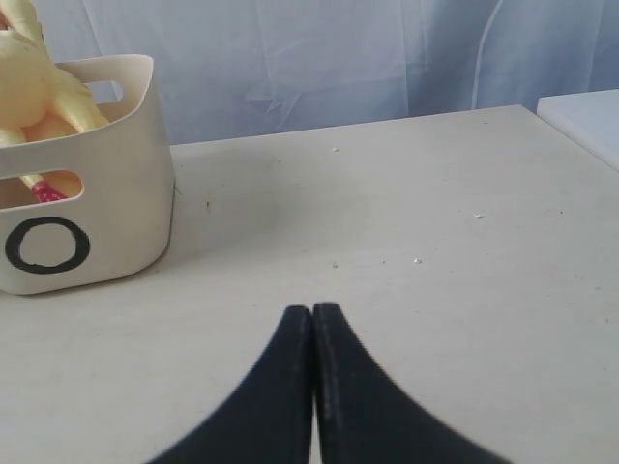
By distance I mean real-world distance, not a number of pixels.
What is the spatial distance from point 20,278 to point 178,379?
17.8 cm

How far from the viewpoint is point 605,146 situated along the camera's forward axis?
0.529 m

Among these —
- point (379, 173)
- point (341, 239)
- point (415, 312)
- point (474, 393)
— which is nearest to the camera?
point (474, 393)

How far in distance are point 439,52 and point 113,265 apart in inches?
23.11

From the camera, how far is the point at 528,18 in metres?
0.735

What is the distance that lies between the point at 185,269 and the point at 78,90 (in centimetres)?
19.6

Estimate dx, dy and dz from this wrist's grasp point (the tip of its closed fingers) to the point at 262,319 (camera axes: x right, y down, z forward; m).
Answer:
(-0.038, 0.051, 0.257)

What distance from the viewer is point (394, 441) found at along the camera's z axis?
0.063m

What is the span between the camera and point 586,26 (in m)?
0.744

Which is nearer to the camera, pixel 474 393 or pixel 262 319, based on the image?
pixel 474 393

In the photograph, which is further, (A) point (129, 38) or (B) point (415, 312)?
(A) point (129, 38)

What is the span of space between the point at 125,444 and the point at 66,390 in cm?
7.0

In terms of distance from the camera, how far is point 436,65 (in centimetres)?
76.6

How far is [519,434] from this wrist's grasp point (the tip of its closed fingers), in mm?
224

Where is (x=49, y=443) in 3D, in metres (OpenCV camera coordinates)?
(-0.163, 0.145, 0.302)

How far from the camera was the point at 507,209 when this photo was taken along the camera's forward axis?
0.471 metres

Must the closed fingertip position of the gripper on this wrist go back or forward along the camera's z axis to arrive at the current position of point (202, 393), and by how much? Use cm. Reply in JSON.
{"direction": "forward", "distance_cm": 20.4}

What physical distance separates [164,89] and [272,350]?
2.451 feet

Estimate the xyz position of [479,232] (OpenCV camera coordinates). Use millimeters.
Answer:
(159, 19, 444)

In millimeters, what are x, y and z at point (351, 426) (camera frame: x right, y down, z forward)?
(6, 30, 67)

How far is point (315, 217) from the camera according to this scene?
1.602ft

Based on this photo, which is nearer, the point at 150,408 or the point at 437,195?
the point at 150,408

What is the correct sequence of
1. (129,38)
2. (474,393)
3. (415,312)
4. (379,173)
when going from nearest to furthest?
1. (474,393)
2. (415,312)
3. (379,173)
4. (129,38)

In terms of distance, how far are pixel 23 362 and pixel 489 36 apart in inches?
28.98

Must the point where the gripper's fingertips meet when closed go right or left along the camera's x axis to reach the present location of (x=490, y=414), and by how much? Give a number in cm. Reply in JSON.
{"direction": "right", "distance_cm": 11.0}

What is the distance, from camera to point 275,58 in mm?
748

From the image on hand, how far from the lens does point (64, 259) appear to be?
15.85 inches
